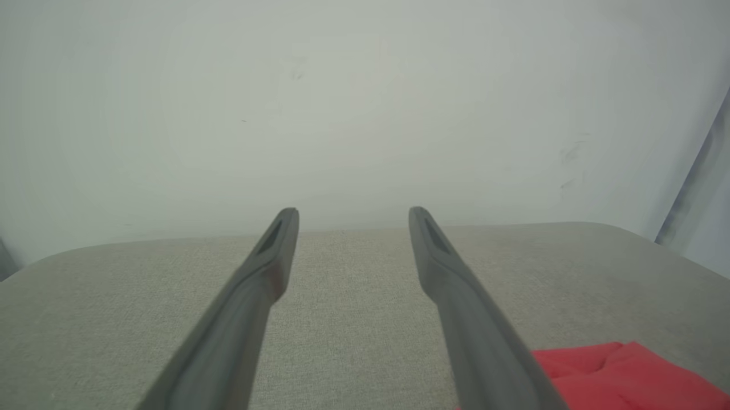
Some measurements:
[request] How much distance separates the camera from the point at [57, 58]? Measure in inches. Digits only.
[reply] 18.3
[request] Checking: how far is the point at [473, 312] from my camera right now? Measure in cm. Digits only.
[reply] 6.5
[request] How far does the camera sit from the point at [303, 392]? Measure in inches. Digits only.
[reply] 8.7
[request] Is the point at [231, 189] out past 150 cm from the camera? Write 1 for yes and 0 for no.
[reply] 0
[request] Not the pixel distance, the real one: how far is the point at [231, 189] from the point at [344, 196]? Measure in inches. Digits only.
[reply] 9.9
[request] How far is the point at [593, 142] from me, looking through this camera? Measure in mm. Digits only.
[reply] 750
